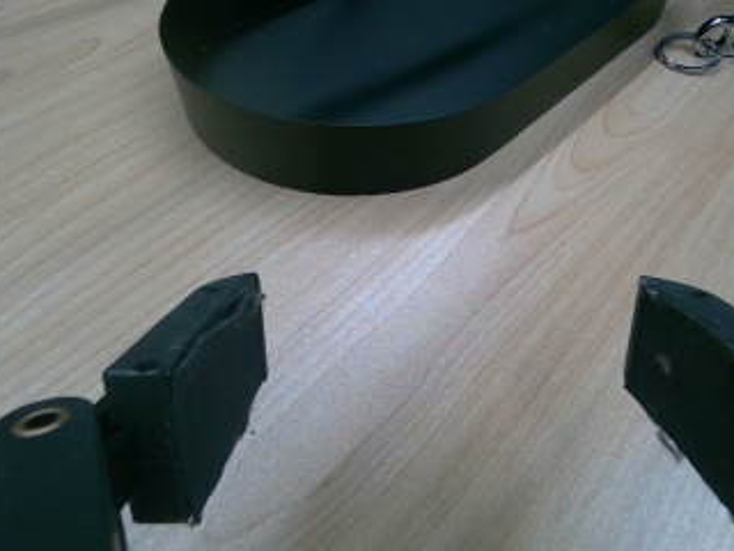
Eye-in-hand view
How far is pixel <661, 42> from where the picture was taken? Answer in m. -> 0.247 m
Measure how far pixel <42, 138> and pixel <684, 515> are from each other. Answer in m. -> 0.251 m
What's farther from the viewpoint: pixel <299, 334> or pixel <42, 138>? -> Pixel <42, 138>
